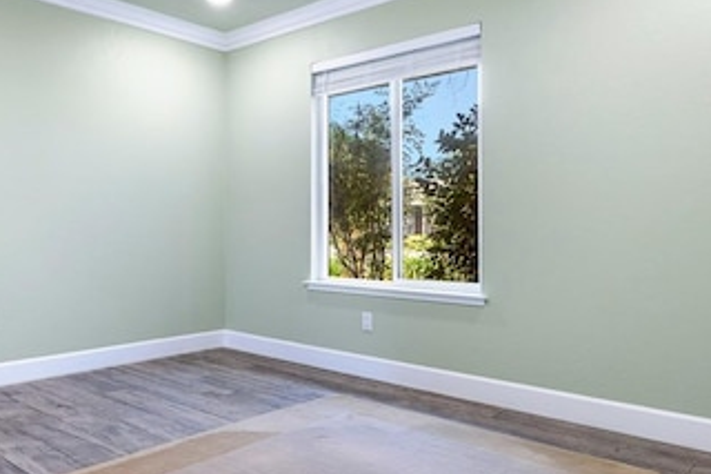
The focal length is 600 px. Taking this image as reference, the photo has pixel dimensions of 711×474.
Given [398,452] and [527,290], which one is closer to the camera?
[398,452]

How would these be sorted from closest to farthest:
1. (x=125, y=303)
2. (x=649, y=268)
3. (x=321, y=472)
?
(x=321, y=472) < (x=649, y=268) < (x=125, y=303)

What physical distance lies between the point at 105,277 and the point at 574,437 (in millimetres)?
3014

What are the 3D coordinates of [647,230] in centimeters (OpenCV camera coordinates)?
(135, -2, 323)

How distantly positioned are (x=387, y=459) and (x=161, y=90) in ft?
10.4

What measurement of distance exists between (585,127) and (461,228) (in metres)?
0.88

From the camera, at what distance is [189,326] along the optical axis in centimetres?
463

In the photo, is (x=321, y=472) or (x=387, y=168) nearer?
(x=321, y=472)

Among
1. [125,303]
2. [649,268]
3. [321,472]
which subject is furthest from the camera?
[125,303]

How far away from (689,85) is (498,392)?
5.83 ft

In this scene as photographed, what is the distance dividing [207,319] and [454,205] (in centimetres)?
217

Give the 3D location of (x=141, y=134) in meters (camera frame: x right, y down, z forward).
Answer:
(-1.62, -0.76, 4.28)

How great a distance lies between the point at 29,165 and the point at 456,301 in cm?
282

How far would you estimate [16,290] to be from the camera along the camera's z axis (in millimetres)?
3487

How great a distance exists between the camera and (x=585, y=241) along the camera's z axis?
134 inches

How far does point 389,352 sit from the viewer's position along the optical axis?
4.03 meters

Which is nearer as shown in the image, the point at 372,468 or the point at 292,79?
the point at 372,468

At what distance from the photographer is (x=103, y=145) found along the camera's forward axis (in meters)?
4.02

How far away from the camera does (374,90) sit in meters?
4.26

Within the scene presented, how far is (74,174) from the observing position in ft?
12.6

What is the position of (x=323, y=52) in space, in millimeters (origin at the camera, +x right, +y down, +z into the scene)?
(-268, -1312, 4354)

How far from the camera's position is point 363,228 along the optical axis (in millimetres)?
4324

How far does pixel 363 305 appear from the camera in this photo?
4168mm
